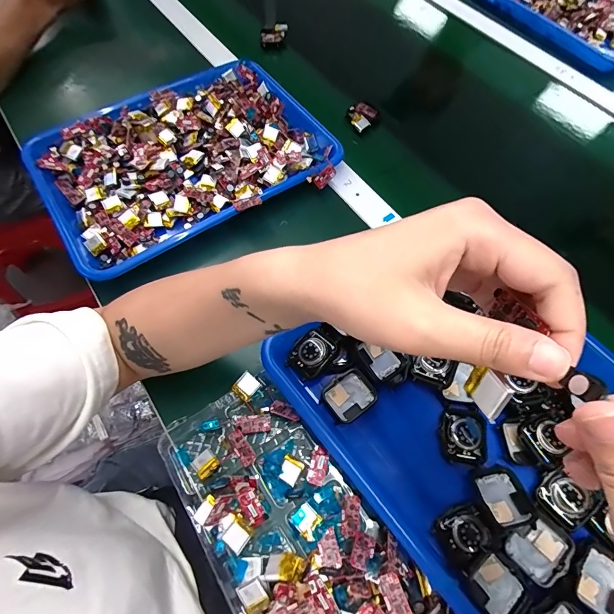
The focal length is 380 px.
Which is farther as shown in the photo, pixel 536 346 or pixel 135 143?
pixel 135 143

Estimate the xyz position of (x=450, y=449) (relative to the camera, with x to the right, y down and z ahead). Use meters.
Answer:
(0.116, 0.116, 0.304)

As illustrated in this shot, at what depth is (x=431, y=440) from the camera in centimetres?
31.2

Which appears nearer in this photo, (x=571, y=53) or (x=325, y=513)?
(x=325, y=513)

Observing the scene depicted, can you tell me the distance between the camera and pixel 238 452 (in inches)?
12.26

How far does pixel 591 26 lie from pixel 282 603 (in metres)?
0.927

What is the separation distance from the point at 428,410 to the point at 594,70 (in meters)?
0.655

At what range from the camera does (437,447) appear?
30.9 cm

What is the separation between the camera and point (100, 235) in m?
0.411

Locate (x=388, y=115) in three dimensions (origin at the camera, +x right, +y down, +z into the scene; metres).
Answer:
(0.307, -0.723, 1.419)

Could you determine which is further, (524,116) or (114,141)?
(524,116)

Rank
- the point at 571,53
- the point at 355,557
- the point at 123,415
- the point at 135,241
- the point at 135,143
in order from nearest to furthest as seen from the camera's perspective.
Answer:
the point at 355,557 < the point at 135,241 < the point at 135,143 < the point at 571,53 < the point at 123,415

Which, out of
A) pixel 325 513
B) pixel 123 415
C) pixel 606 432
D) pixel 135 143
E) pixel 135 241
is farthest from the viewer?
pixel 123 415

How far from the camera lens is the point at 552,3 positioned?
0.657 m

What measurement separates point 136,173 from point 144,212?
0.222ft

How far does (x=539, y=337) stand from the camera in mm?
138

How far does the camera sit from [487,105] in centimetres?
136.0

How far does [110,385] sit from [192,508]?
114 mm

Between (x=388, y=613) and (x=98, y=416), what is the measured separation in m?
0.758

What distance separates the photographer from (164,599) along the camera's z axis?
301 mm

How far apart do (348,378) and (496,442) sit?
13.0cm

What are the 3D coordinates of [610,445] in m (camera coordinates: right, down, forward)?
(0.096, 0.044, 0.119)

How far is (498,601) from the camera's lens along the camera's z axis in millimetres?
261
